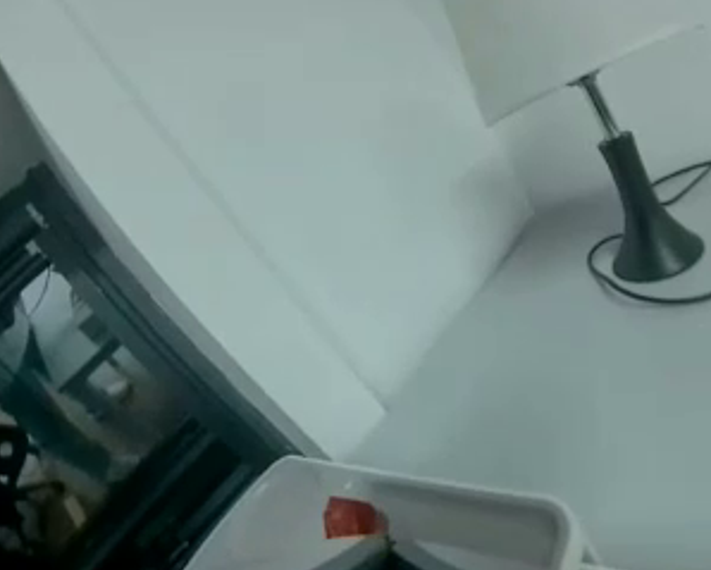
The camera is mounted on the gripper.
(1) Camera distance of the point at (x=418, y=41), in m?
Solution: 0.577m
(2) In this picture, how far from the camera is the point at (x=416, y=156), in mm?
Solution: 523mm
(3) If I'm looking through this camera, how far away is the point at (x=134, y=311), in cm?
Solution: 54.3cm
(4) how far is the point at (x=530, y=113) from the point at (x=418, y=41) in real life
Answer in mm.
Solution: 226mm
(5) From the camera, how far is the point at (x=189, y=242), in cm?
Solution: 34.5cm
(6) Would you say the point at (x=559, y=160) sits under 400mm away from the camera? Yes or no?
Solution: no
